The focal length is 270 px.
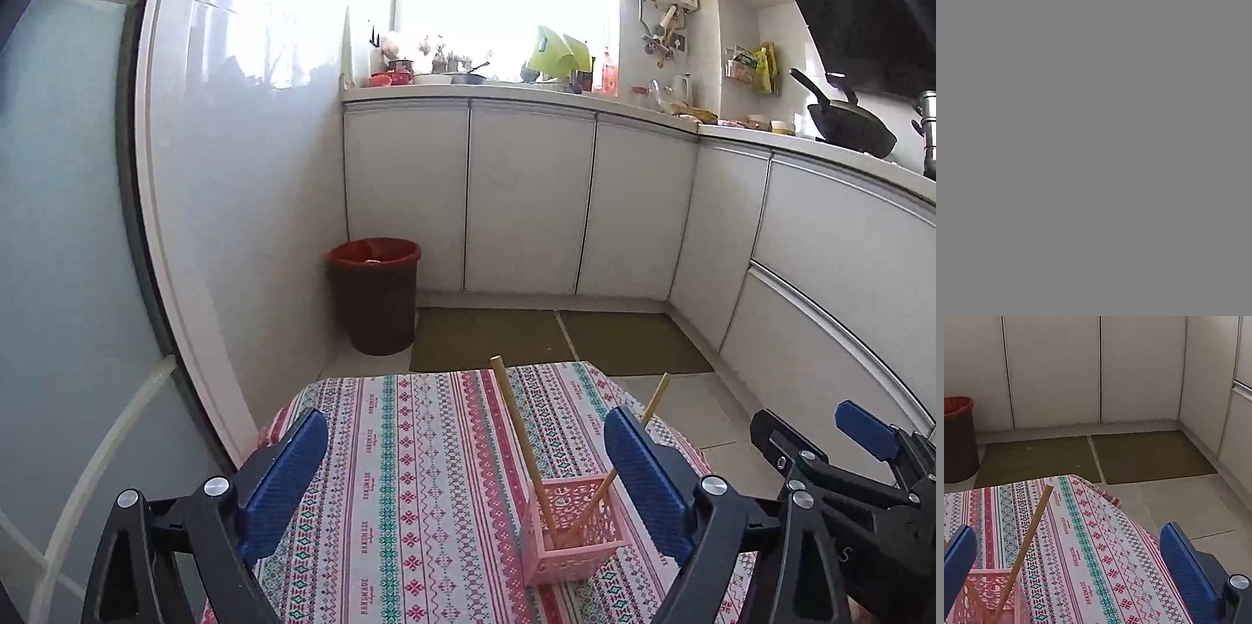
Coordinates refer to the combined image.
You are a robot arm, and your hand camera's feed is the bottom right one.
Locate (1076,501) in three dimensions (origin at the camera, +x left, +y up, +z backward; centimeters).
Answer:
(4.3, -6.2, -52.3)

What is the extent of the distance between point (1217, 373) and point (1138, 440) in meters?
0.515

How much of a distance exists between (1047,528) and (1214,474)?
844 millimetres

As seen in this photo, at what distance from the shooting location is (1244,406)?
2.576 feet

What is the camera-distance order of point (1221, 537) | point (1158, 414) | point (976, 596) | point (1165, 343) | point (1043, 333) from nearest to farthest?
point (976, 596) < point (1221, 537) < point (1043, 333) < point (1165, 343) < point (1158, 414)

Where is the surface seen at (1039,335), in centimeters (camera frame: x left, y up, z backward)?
(22.7, 54.7, -97.7)

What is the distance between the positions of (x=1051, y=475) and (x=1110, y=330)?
65.2cm

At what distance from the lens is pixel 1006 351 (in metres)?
0.986

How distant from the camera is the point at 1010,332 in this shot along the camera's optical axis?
0.946 meters

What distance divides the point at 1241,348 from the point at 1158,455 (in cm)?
59.4

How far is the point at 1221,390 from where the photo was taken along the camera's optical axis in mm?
910

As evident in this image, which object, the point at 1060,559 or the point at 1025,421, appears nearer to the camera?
the point at 1060,559

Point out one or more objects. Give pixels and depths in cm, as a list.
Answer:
- patterned tablecloth [1108,584]: 37.3 cm

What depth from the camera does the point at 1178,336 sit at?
106.7 cm

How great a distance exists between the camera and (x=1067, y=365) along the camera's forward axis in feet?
3.522

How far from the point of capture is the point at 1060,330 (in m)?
0.984

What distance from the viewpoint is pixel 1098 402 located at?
1199 mm

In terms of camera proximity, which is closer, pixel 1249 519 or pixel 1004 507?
pixel 1004 507
